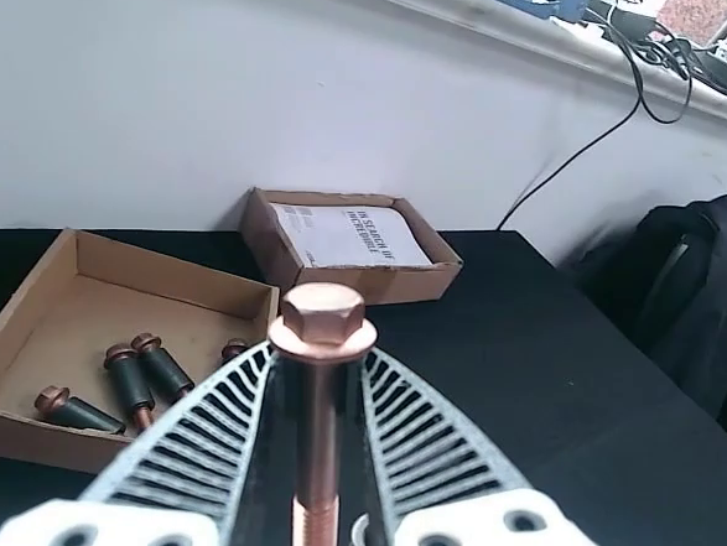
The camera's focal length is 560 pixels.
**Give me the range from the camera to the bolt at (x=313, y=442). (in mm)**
Estimated at 127 millimeters.

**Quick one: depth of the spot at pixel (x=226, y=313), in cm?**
That's 46.2 centimeters.

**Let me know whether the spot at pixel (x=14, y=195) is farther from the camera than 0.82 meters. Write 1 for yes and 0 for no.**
0

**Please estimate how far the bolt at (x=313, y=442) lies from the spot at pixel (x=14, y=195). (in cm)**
Somewhere around 38.6 centimeters.

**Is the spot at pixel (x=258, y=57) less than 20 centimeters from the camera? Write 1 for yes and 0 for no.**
0

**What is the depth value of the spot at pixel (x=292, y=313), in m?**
The camera is 0.118 meters from the spot at pixel (x=292, y=313).

